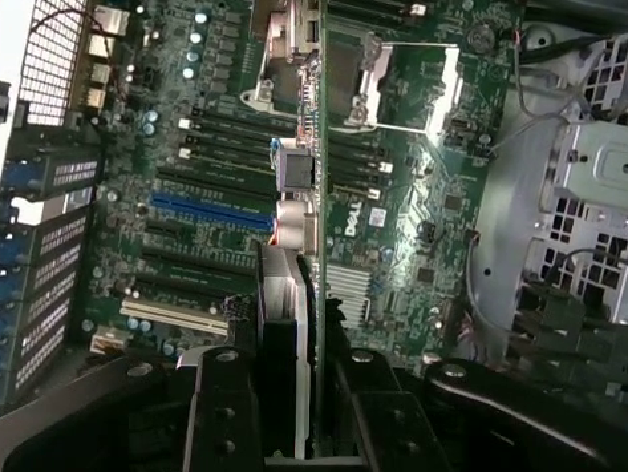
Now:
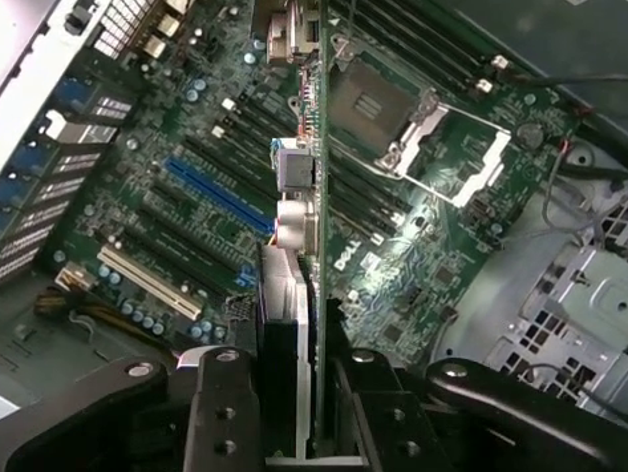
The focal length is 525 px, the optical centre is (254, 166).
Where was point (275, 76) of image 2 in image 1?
[219, 80]
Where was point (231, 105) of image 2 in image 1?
[188, 123]
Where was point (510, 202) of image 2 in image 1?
[488, 109]
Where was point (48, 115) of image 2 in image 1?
[12, 204]
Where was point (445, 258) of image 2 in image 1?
[447, 186]
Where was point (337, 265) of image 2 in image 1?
[348, 232]
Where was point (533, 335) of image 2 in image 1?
[559, 226]
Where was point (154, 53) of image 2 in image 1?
[98, 104]
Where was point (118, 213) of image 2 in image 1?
[125, 265]
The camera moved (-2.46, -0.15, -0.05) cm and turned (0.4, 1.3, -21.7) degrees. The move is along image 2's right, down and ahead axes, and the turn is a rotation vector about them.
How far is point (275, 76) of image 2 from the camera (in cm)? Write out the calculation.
Match in image 1: (219, 80)
Lens distortion: small
Corrected for the turn = (219, 80) rotated by (-0.4, -1.3, 21.7) degrees = (241, 75)
Shift in x = 241 - 275 = -34 px
Pixels from centre = 241 - 254 = -13 px
Depth = (focal length × move right - pixels from centre × move ahead) / shift = (525 × (-2.46) - (-13) × (-0.05)) / (-34) = (-1291.5 - 0.65) / (-34) = -1292.15 / (-34) = 38.0 cm
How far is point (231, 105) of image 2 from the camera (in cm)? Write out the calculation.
Match in image 1: (188, 123)
Lens distortion: small
Corrected for the turn = (188, 123) rotated by (-0.4, -1.3, 21.7) degrees = (196, 103)
Shift in x = 196 - 231 = -35 px
Pixels from centre = 196 - 254 = -58 px
Depth = (focal length × move right - pixels from centre × move ahead) / shift = (525 × (-2.46) - (-58) × (-0.05)) / (-35) = (-1291.5 - 2.9) / (-35) = -1294.4 / (-35) = 37.0 cm
